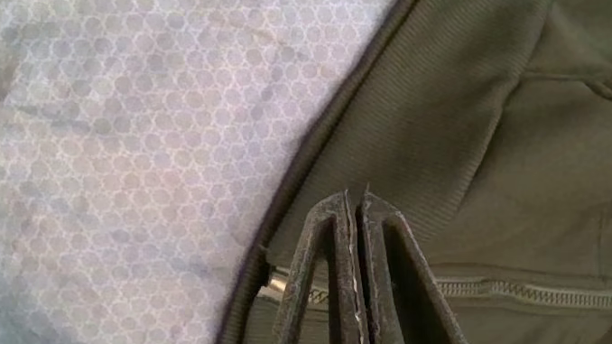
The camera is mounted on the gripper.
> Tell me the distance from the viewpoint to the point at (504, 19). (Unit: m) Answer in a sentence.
Along the camera's viewing axis, the point at (504, 19) is 0.266 m out.
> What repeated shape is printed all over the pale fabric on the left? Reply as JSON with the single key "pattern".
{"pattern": "circles"}
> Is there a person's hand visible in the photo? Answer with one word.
No
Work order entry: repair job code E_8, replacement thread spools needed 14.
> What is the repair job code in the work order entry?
The repair job code is E_8.
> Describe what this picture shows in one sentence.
A dark gripper is positioned over an olive-green garment with a metal zipper, which lies on a pale patterned fabric.
